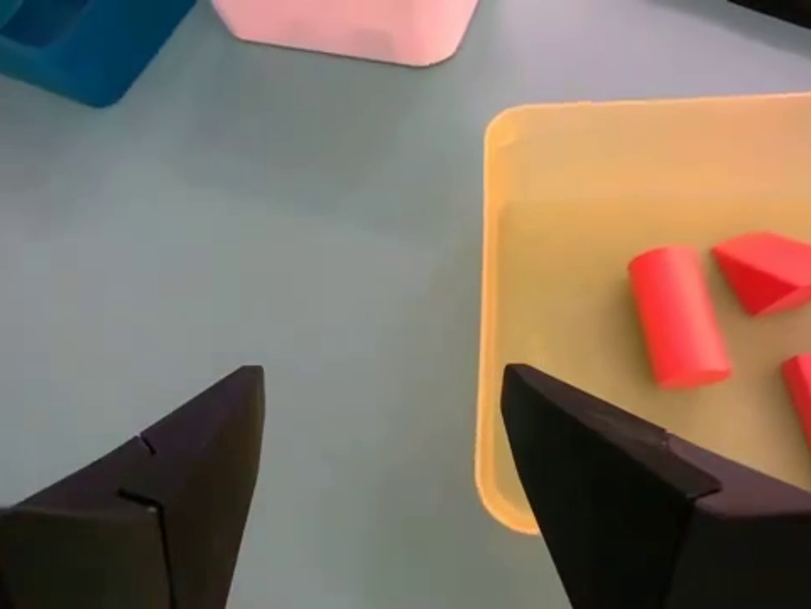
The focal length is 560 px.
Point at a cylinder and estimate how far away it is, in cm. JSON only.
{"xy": [680, 329], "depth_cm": 24.7}
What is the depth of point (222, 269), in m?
0.339
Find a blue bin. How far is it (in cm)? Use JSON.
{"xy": [75, 48], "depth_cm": 36.1}
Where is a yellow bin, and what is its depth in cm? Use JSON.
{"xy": [627, 176], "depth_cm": 29.1}
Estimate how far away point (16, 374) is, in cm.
34.2
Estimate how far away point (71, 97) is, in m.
0.414
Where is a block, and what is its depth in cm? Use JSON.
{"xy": [781, 271], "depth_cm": 24.4}
